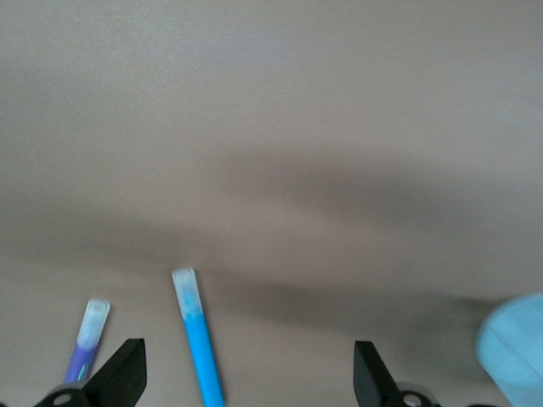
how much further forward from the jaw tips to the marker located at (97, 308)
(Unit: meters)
Roughly 0.098 m
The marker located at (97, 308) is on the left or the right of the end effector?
Left
